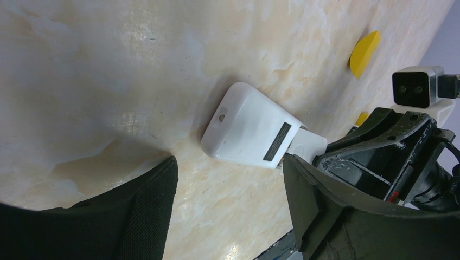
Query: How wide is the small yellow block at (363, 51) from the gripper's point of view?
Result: My estimate is 2.3cm.
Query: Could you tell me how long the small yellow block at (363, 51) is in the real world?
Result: Around 4.8cm long.
